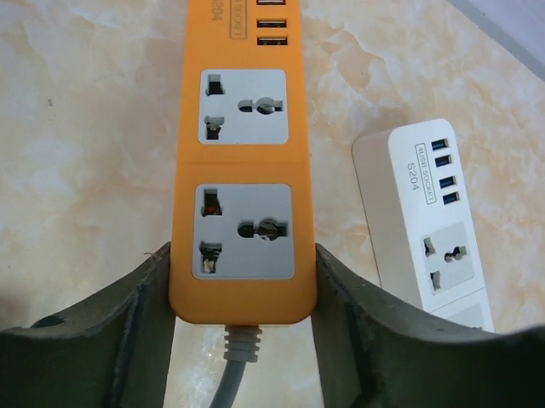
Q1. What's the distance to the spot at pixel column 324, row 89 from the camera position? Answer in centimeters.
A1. ~22.1 centimeters

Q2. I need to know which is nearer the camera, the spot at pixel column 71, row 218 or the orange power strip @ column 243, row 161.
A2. the orange power strip @ column 243, row 161

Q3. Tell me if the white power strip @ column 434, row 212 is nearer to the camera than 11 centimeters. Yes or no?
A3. no

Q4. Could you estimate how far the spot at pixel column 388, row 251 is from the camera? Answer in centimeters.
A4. ~22.1 centimeters

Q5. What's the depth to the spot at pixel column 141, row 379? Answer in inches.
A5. ~3.7 inches

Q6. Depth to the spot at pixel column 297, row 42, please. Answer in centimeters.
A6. ~15.2 centimeters

